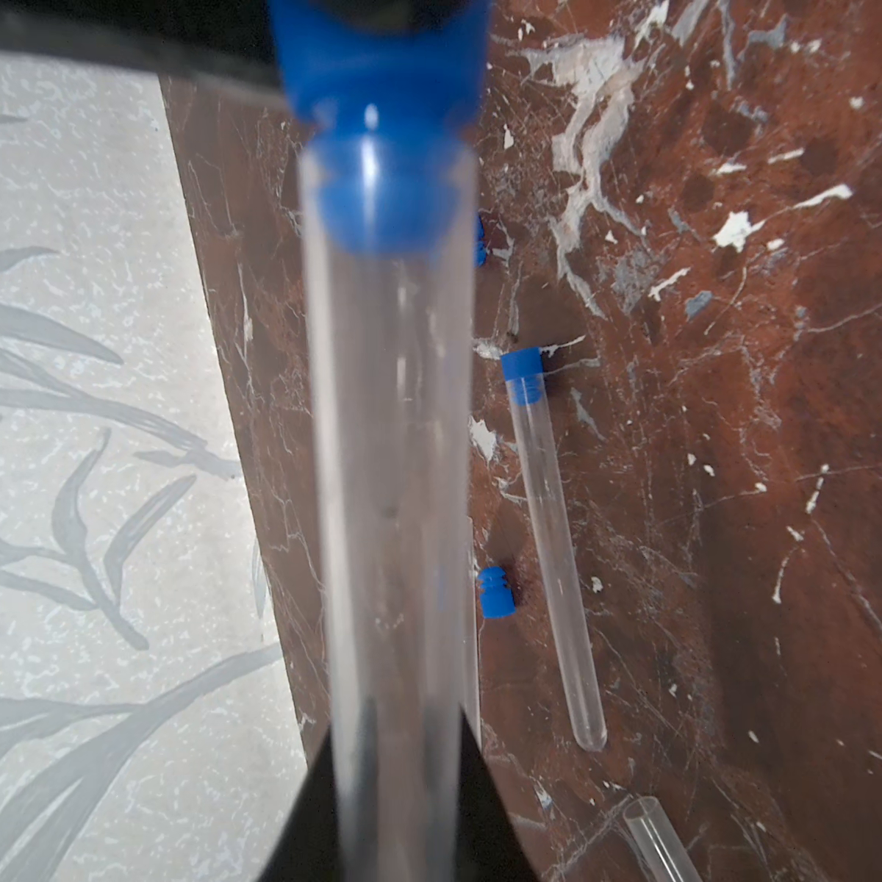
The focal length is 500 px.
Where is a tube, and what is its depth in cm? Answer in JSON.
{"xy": [522, 365], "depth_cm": 19.8}
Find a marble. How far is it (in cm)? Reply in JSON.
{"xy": [796, 194], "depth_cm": 13.1}
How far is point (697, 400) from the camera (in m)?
0.159
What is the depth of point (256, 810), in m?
0.555
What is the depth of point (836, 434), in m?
0.133
